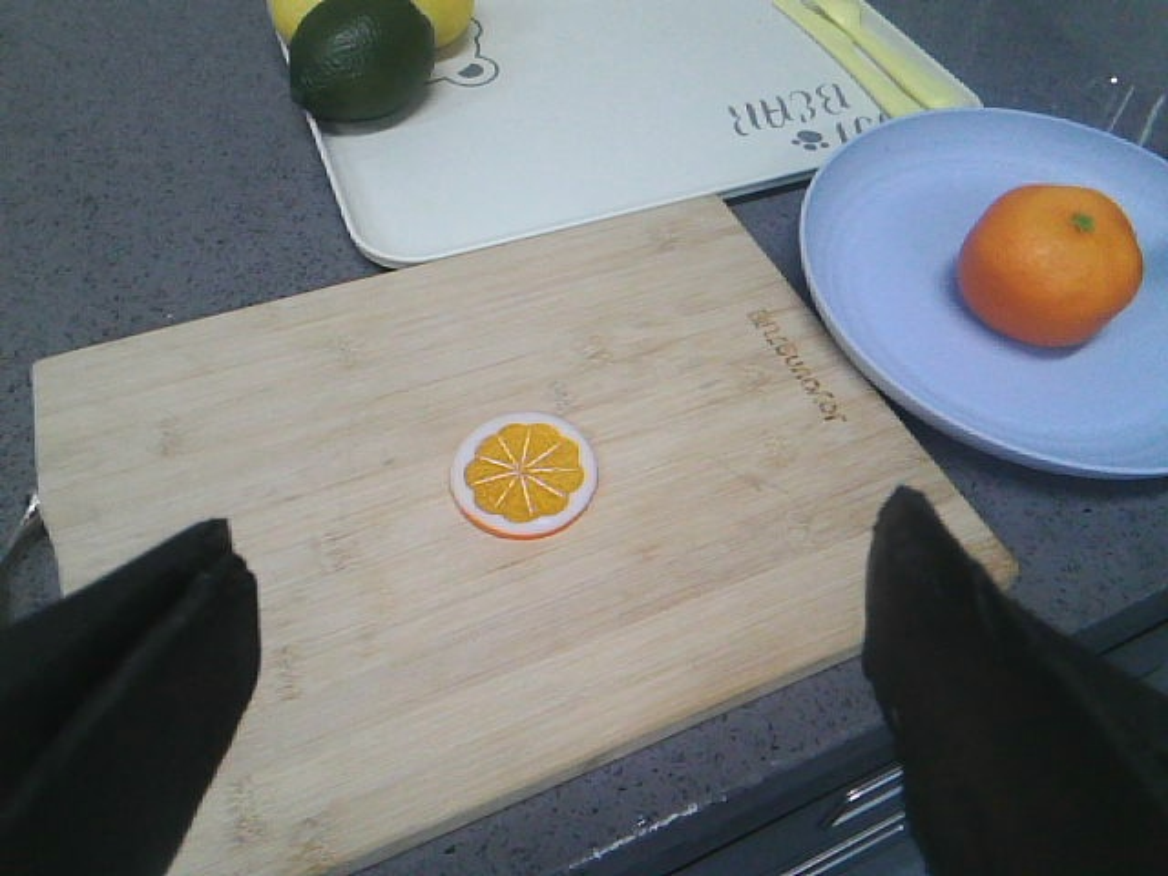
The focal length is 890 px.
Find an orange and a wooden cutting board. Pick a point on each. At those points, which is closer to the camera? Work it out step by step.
Orange: pixel (1052, 260), depth ~ 39.4 cm
Wooden cutting board: pixel (457, 667), depth ~ 30.3 cm
Compare the depths: 30.3 < 39.4
Closer: wooden cutting board
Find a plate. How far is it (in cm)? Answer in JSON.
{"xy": [895, 201], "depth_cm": 47.5}
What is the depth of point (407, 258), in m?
0.431
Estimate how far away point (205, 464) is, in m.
0.349
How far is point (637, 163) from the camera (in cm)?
50.2
